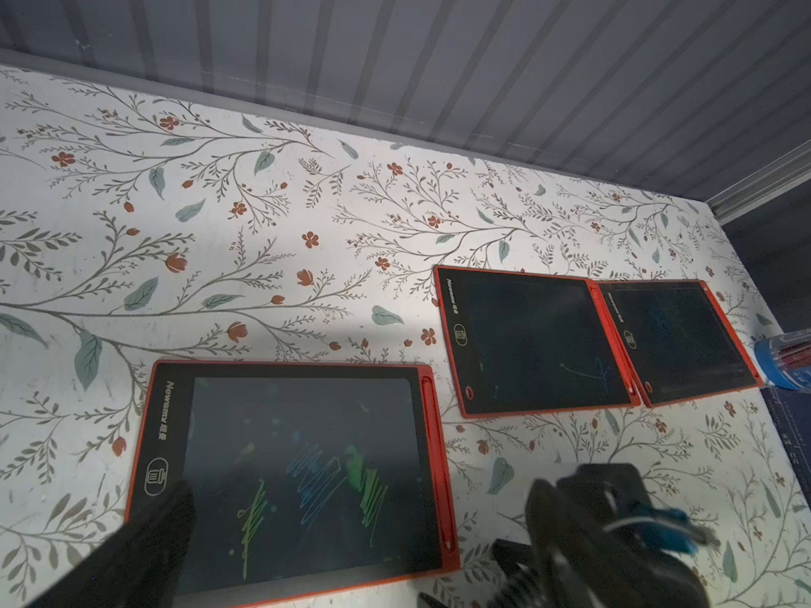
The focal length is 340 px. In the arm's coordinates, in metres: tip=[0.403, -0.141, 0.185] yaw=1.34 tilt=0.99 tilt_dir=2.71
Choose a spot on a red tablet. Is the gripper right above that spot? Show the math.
Red tablet: pixel (293, 473)
Going straight down, the gripper lands at: (290, 496)
Offset right in the picture ≈ 0.001 m
Offset up in the picture ≈ 0.014 m
Picture right, in the arm's axes = (cos(yaw), sin(yaw)) = (cos(1.34), sin(1.34)) = (0.229, 0.973)
Picture up, in the arm's axes = (-sin(yaw), cos(yaw)) = (-0.973, 0.229)
Move = offset right × picture right + offset up × picture up = 0.001 × (0.229, 0.973) + 0.014 × (-0.973, 0.229) = (-0.013, 0.004) m
New position = tip + move = (0.403, -0.141) + (-0.013, 0.004) = (0.390, -0.137) m
Distance to move = √((-0.013)² + 0.004²) = 0.014 m
Lined up (within 0.02 m)? 0.014 < 0.02, so yes
